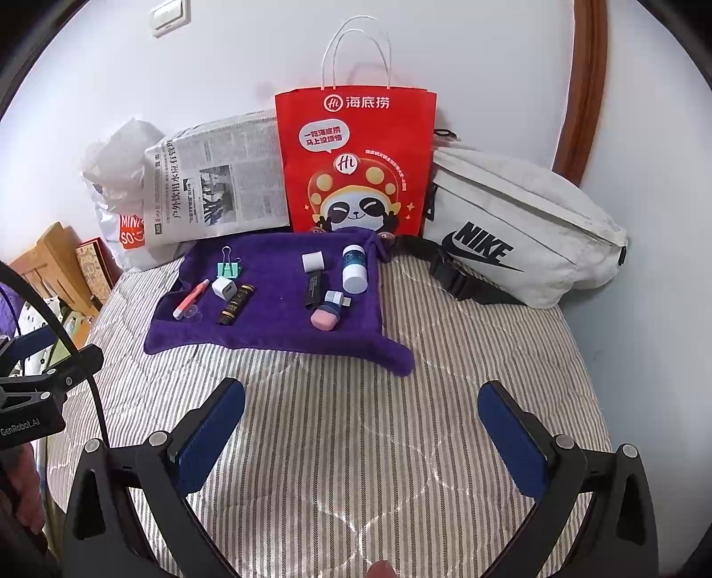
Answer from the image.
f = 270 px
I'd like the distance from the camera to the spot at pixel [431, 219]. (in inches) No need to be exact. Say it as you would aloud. Seventeen inches
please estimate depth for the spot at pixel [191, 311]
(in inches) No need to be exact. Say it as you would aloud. Fourteen inches
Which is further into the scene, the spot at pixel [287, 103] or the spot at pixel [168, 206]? The spot at pixel [168, 206]
